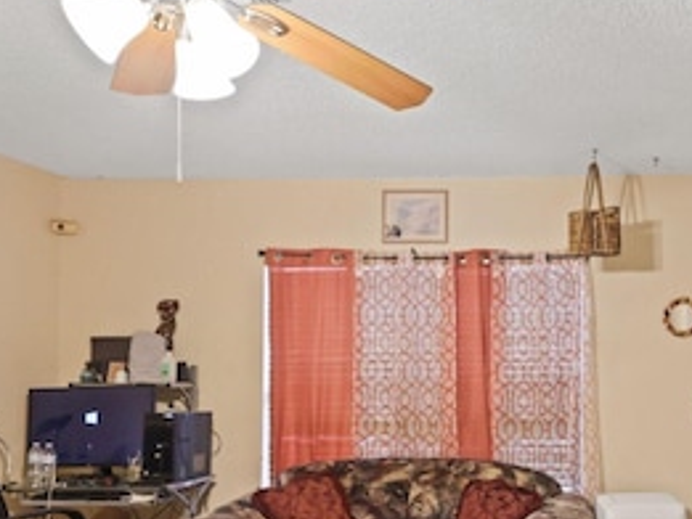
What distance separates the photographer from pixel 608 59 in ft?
8.58

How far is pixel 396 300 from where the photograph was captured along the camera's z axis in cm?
431

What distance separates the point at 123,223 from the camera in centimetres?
490

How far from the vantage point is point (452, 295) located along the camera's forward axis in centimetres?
421

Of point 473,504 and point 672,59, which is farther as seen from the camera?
point 473,504

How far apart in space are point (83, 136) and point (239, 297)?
119 cm

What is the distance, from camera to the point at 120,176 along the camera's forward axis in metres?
4.86

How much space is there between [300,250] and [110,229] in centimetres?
120

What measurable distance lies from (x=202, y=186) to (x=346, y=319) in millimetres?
1206

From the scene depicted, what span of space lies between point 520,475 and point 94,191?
10.1ft

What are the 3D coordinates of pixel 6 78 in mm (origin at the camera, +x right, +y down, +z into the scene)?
(-1248, -662, 3282)

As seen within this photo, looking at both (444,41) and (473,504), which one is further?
(473,504)

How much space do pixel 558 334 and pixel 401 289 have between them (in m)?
0.94

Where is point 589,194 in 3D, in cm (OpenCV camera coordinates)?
(135, -36, 396)

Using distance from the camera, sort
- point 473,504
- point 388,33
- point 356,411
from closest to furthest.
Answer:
point 388,33 → point 473,504 → point 356,411

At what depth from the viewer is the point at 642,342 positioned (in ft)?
12.9

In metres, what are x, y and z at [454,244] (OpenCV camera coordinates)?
(0.65, -0.08, 4.32)

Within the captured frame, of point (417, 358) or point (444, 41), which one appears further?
point (417, 358)

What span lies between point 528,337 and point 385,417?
948 mm

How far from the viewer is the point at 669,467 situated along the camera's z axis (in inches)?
149

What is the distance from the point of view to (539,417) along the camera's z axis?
4.00 meters

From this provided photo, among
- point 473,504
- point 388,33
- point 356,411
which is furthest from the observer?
point 356,411

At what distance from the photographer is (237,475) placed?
4.45 meters
